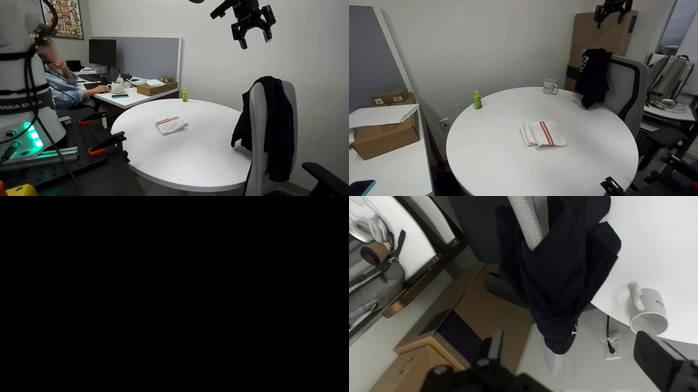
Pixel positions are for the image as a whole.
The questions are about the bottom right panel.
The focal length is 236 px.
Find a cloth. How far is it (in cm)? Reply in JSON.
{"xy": [560, 270], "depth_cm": 26.8}
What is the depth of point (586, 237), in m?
0.324
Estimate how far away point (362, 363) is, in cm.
109.3
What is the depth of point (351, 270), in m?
0.955
